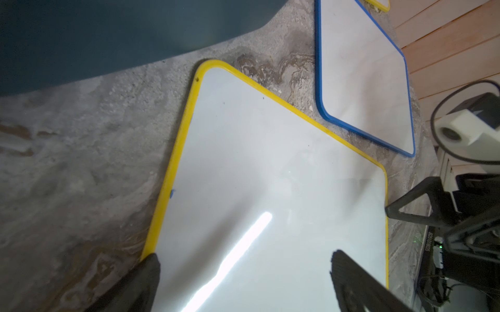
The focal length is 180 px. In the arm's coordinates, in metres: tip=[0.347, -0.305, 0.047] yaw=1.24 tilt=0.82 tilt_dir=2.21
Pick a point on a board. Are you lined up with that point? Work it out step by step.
Board: pixel (273, 195)
Spot straight below the gripper: (221, 244)
Gap right in the image ≈ 0.048 m
Gap up in the image ≈ 0.030 m
Image right, in the arm's axes = (cos(yaw), sin(yaw)) = (cos(1.24), sin(1.24)) = (0.325, 0.946)
Image up, in the arm's axes = (-sin(yaw), cos(yaw)) = (-0.946, 0.325)
Move = gap right × image right + gap up × image up = 0.048 × (0.325, 0.946) + 0.030 × (-0.946, 0.325) = (-0.013, 0.055) m
Target = tip + move = (0.347, -0.305) + (-0.013, 0.055) = (0.334, -0.250) m
Distance to move = √((-0.013)² + 0.055²) = 0.057 m
Lined up (within 0.02 m)? 0.057 ≥ 0.02, so no
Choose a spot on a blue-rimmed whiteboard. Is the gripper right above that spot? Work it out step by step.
Blue-rimmed whiteboard: pixel (362, 72)
Spot straight below the gripper: (221, 244)
Gap right in the image ≈ 0.220 m
Gap up in the image ≈ 0.200 m
Image right, in the arm's axes = (cos(yaw), sin(yaw)) = (cos(1.24), sin(1.24)) = (0.325, 0.946)
Image up, in the arm's axes = (-sin(yaw), cos(yaw)) = (-0.946, 0.325)
Move = gap right × image right + gap up × image up = 0.220 × (0.325, 0.946) + 0.200 × (-0.946, 0.325) = (-0.118, 0.273) m
Target = tip + move = (0.347, -0.305) + (-0.118, 0.273) = (0.229, -0.032) m
Distance to move = √((-0.118)² + 0.273²) = 0.297 m
Lined up (within 0.02 m)? 0.297 ≥ 0.02, so no
